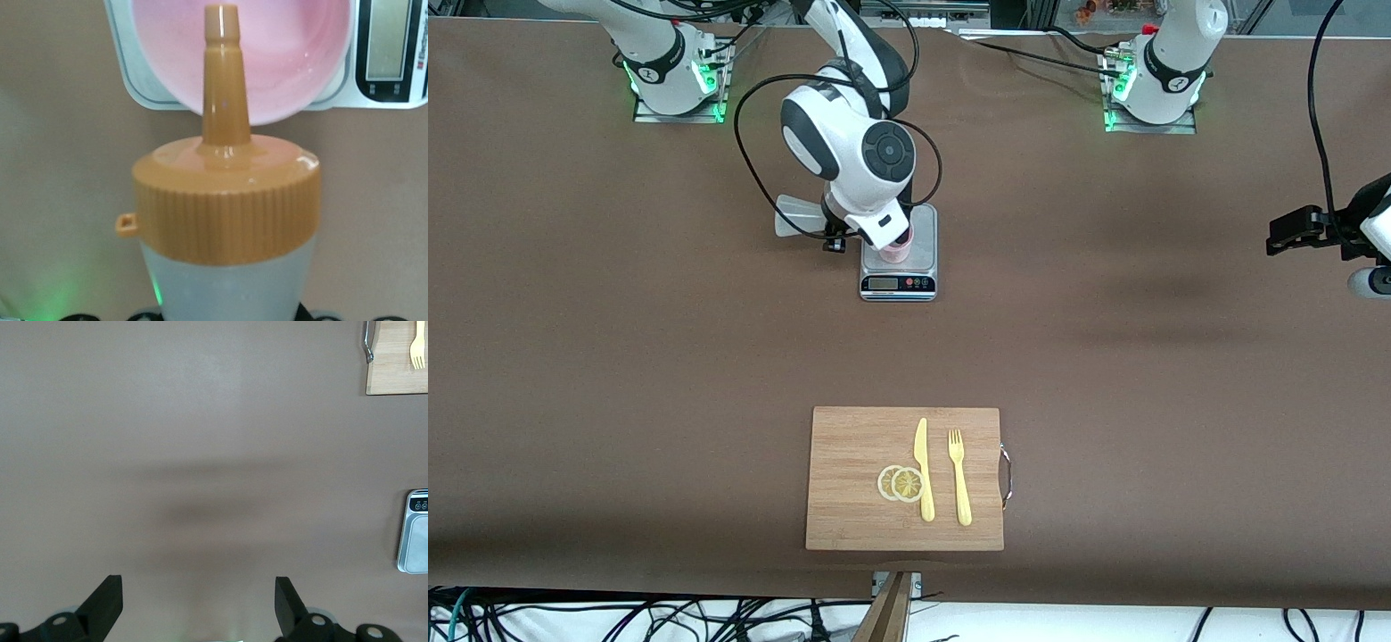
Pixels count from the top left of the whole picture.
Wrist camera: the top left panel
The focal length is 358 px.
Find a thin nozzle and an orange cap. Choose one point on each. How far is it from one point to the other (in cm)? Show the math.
Thin nozzle: at (223, 71), depth ~ 9.2 cm
Orange cap: at (226, 203), depth ~ 7.8 cm
Offset across the image ~ 3.3 cm
Depth offset = 9.2 - 7.8 = 1.4 cm
Total distance = sqrt(offset across the image**2 + depth offset**2) = sqrt(3.3**2 + 1.4**2) = 3.6 cm
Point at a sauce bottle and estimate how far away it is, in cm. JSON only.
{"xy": [228, 303], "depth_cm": 9.0}
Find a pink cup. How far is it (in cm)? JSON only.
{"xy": [273, 32], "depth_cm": 19.5}
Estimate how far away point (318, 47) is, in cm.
17.3
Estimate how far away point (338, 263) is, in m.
0.316
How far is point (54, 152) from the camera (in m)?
0.322
